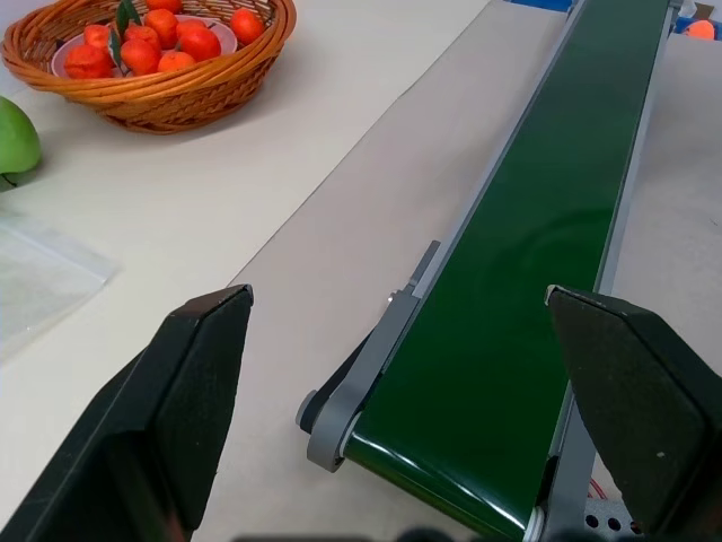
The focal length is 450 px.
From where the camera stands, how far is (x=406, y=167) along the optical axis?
0.387 meters

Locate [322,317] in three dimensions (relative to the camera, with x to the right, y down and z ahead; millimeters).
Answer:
(-26, 30, 295)

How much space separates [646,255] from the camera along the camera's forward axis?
1.069ft

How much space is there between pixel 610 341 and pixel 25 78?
0.451 m

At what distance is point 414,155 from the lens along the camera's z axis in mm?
398

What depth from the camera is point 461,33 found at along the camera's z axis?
550 mm

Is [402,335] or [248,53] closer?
[402,335]

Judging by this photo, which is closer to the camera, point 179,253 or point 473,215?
point 473,215

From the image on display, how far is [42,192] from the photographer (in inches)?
14.76

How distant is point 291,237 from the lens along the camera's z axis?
1.116 feet

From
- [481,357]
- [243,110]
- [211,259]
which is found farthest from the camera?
[243,110]

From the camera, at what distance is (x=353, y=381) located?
7.48 inches

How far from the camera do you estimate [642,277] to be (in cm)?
31.4

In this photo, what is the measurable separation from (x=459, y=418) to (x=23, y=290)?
31.2cm

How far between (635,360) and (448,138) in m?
0.370

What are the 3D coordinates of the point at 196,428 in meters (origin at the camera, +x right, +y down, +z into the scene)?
(-0.026, 0.025, 0.070)

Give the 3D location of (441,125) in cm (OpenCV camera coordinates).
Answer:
(7.7, -14.1, 42.4)

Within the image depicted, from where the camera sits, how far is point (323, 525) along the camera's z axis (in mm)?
220

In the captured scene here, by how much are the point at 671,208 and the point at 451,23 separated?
371mm

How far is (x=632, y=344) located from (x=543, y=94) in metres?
0.316

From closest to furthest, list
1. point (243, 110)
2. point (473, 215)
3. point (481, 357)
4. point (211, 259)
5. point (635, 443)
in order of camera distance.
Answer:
point (635, 443) < point (481, 357) < point (473, 215) < point (211, 259) < point (243, 110)

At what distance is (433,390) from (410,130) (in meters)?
0.298

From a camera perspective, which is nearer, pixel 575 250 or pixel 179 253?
pixel 575 250
